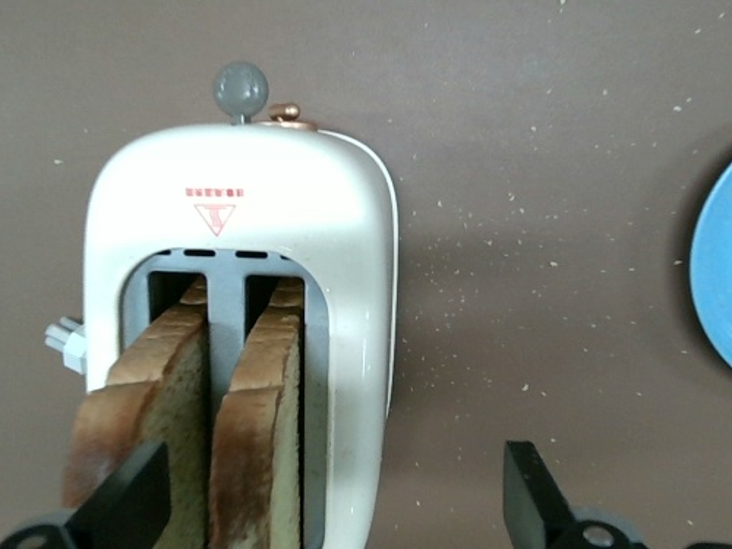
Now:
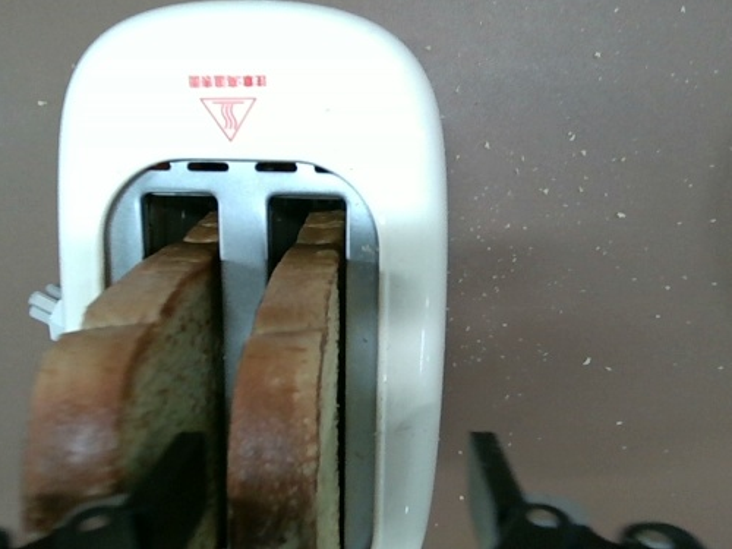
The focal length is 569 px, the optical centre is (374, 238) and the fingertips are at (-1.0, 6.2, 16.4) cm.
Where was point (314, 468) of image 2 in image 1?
[268, 488]
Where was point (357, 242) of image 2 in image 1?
[313, 310]
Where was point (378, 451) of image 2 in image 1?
[328, 470]
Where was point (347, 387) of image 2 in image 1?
[306, 419]
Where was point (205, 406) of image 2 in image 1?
[196, 435]
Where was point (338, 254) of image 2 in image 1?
[299, 318]
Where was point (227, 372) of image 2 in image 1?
[213, 408]
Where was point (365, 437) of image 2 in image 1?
[319, 458]
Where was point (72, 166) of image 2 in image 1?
[95, 250]
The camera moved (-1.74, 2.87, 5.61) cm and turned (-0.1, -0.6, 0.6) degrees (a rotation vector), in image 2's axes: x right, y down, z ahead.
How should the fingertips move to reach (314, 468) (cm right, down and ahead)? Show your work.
In image 1: (268, 488)
Lens distortion: small
Without the rotation = (268, 488) rotated by (0.1, 0.6, -0.6) degrees = (277, 487)
Parallax in x = 277 - 314 = -37 px
Pixels from centre = 277 - 374 = -97 px
Depth = (focal length * move right - pixels from centre * move ahead) / parallax = (569 * (-1.74) - (-97) * 5.61) / (-37) = (-990.06 - (-544.17)) / (-37) = -445.89 / (-37) = 12.1 cm
Right of the camera = (x - centre x) * depth / focal length = (314 - 374) * 12.1 / 569 = -1.3 cm
Down from the camera = (y - centre y) * depth / focal length = (468 - 238) * 12.1 / 569 = 4.9 cm
From the fingertips = (right, down, depth) - fingertips = (-1.3, 4.9, 12.1) - (-1.0, 6.2, 16.4) = (-0.3, -1.3, -4.3) cm
Is that point where the fingertips would close? maybe
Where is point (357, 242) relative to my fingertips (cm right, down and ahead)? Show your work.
In image 1: (313, 310)
Lens distortion: small
Without the rotation = (313, 310) rotated by (0.1, 0.6, -0.6) degrees = (320, 310)
Parallax in y = 310 - 242 = 68 px
Pixels from centre = 310 - 238 = 72 px
Depth = (focal length * move down - pixels from centre * move ahead) / parallax = (569 * 2.87 - 72 * 5.61) / 68 = (1633.03 - 403.92) / 68 = 1229.11 / 68 = 18.1 cm
Right of the camera = (x - centre x) * depth / focal length = (357 - 374) * 18.1 / 569 = -0.5 cm
Down from the camera = (y - centre y) * depth / focal length = (242 - 238) * 18.1 / 569 = 0.1 cm
From the fingertips = (right, down, depth) - fingertips = (-0.5, 0.1, 18.1) - (-1.0, 6.2, 16.4) = (0.5, -6.1, 1.7) cm
Is that point where the fingertips would close? no
